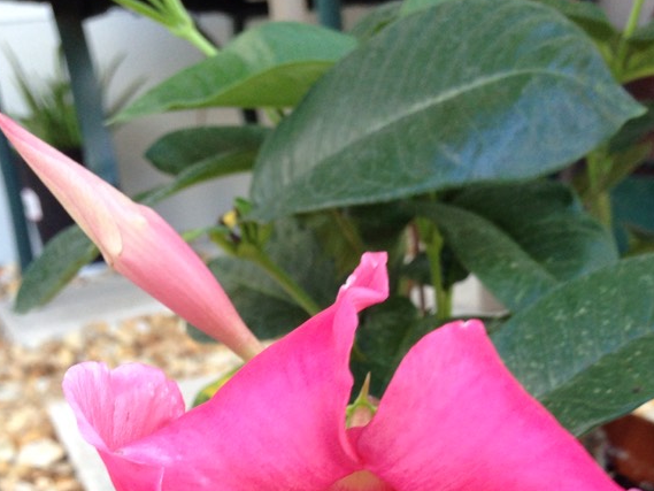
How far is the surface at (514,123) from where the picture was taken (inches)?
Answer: It's about 16.7 in away.
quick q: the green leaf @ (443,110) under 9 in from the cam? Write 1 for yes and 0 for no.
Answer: 0
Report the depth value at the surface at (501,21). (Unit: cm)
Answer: Maybe 43.4 cm.
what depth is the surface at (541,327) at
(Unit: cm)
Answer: It's about 43.0 cm away.
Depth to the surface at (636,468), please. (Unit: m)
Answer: I'd say 0.652 m.
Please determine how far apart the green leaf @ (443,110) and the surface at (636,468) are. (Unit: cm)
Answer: Best guess: 26.2 cm.
